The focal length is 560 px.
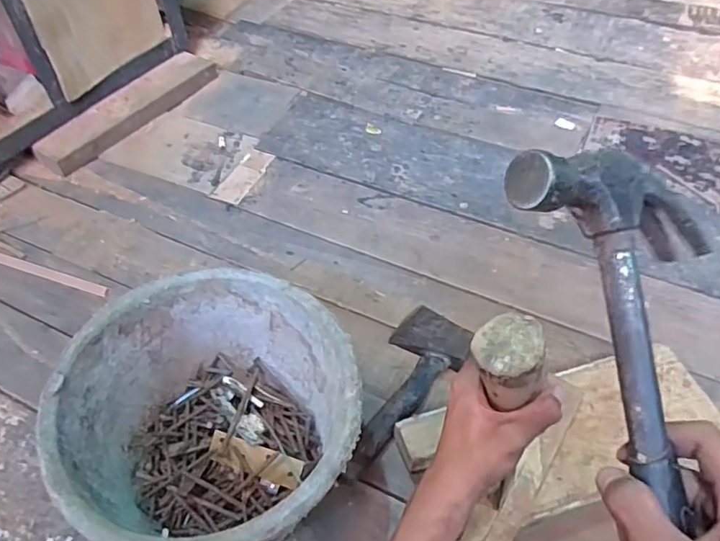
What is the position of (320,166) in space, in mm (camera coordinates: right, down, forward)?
(-71, -184, 1000)

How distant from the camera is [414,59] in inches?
48.69

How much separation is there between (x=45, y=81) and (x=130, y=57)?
178 millimetres

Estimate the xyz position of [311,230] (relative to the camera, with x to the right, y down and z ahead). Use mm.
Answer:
(-80, -65, 911)

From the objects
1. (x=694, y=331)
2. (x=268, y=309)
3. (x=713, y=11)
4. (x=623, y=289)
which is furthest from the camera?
(x=713, y=11)

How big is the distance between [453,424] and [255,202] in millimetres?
622

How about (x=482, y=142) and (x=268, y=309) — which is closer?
(x=268, y=309)

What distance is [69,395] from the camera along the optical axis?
0.501 m

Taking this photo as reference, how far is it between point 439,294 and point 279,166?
1.264 ft

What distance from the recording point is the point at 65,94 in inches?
37.77

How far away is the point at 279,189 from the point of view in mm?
965

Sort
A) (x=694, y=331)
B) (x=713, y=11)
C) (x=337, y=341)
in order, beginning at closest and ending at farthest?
1. (x=337, y=341)
2. (x=694, y=331)
3. (x=713, y=11)

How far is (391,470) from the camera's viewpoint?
66.3 cm

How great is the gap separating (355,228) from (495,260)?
224 millimetres

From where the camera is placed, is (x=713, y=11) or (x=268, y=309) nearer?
(x=268, y=309)

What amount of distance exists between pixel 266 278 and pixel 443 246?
0.374 meters

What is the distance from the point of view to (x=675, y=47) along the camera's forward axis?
1.253m

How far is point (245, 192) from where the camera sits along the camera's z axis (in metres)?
0.957

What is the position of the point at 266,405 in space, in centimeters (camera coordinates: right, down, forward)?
(-10.9, 15.6, 63.8)

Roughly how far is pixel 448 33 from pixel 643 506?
4.033 ft

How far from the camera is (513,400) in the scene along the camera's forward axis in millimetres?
399

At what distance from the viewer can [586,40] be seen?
50.06 inches
